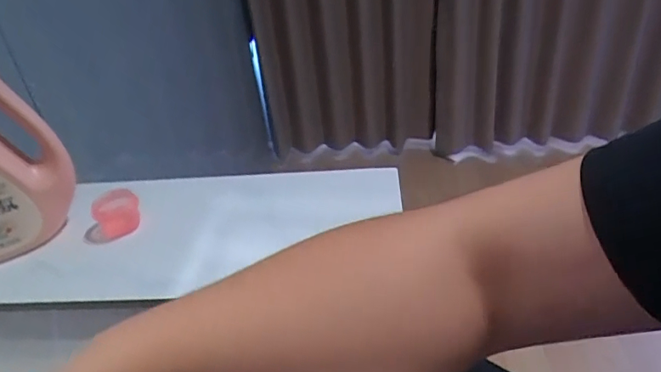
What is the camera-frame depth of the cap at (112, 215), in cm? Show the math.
Edges: (115, 188), (115, 239)
Actual size across the view ≈ 4.8 cm
Size in the image = 239 − 188 = 51 px
Focal length ≈ 480 px
Depth = focal length × actual size ÷ size in the image = 480 × 4.8 ÷ 51 = 45.2 cm
